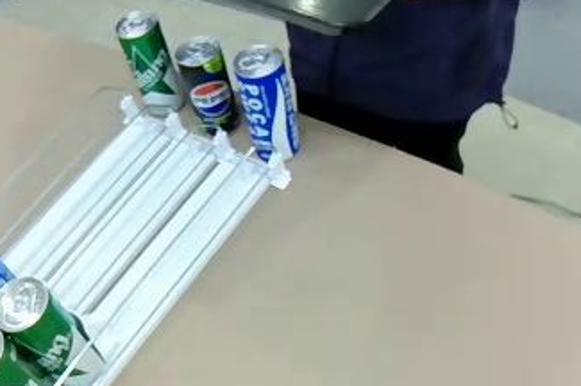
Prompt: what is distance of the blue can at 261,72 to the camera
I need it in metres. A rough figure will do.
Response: 0.62

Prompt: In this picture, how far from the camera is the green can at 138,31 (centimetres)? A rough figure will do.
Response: 70

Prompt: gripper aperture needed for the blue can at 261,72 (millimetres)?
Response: 52

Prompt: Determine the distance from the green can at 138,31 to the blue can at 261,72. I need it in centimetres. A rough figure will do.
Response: 18

